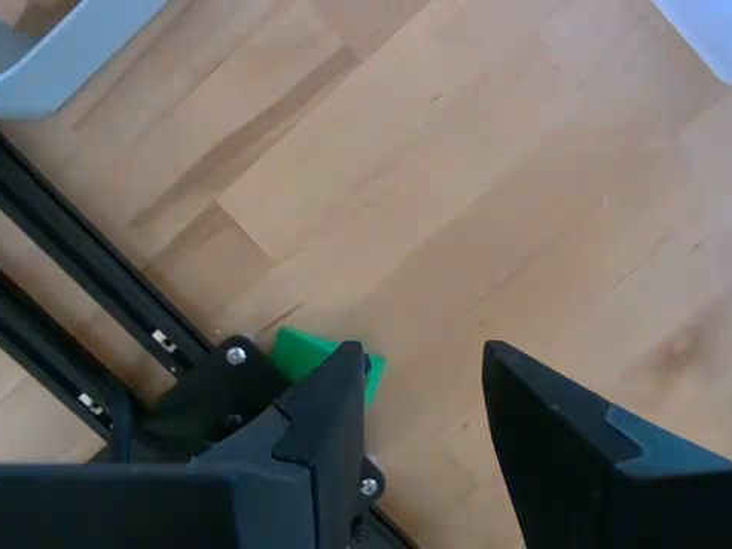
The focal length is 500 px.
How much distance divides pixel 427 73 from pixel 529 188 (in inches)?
3.28

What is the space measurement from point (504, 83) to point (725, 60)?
113mm

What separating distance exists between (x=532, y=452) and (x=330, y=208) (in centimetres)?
20.7

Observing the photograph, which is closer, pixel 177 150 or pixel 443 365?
pixel 177 150

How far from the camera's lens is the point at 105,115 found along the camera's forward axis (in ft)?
0.837

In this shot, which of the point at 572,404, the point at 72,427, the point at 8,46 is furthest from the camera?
the point at 72,427

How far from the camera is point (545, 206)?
276 millimetres

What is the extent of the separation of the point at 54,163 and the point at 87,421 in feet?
0.444

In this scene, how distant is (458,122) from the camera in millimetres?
266

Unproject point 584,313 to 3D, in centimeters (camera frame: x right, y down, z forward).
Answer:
(12.9, 2.3, 28.7)

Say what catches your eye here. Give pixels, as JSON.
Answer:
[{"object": "green block", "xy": [316, 359]}]

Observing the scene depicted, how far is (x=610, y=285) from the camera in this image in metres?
0.285

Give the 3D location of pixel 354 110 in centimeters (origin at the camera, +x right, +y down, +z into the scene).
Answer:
(-0.6, -8.7, 26.2)

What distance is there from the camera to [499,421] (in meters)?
0.093

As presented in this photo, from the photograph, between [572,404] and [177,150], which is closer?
[572,404]

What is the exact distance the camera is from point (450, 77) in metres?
0.261

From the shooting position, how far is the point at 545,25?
26.0 cm

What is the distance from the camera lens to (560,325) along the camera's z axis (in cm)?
28.8
